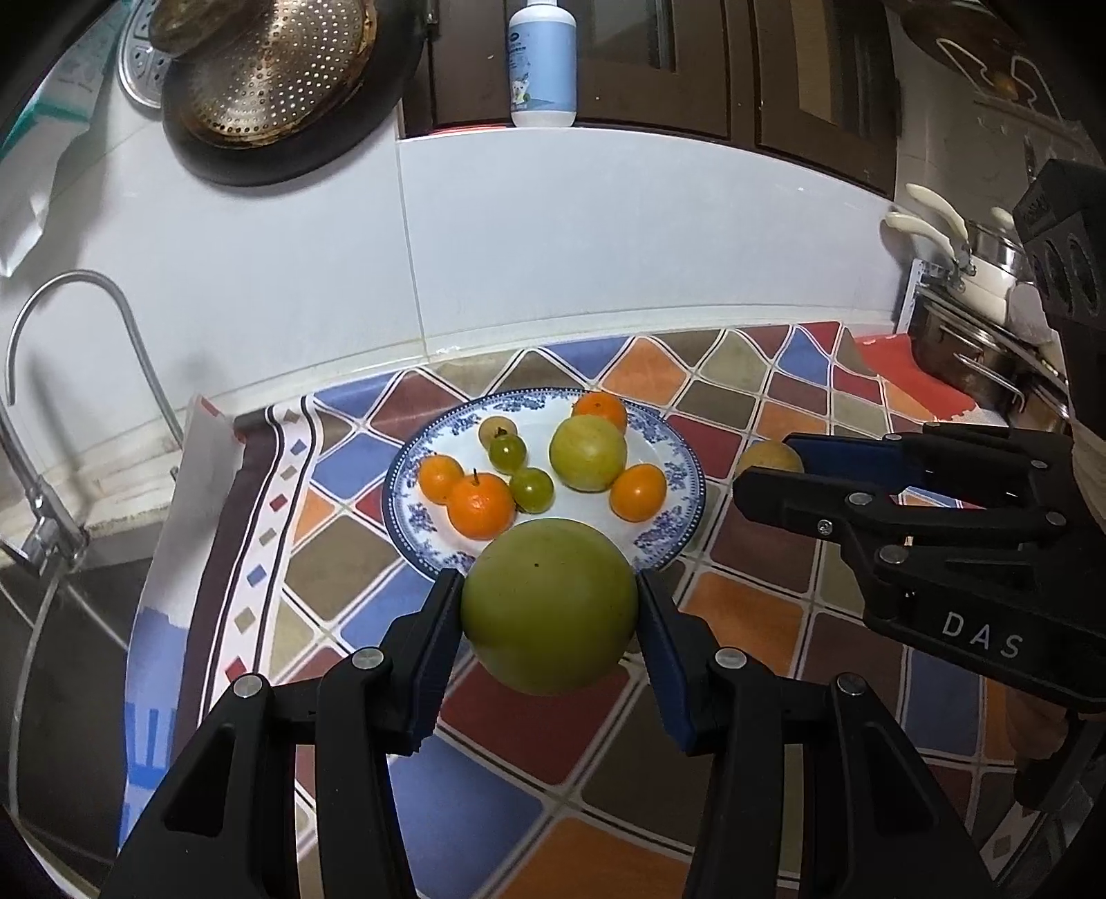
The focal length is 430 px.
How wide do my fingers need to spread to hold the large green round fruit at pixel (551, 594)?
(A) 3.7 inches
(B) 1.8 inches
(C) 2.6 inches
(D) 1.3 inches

B

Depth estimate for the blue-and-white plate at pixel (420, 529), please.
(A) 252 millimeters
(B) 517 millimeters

A

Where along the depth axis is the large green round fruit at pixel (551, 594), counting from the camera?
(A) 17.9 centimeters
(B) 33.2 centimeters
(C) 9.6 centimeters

C

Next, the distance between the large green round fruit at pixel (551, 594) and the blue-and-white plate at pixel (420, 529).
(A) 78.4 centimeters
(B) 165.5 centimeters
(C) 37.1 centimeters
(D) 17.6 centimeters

D

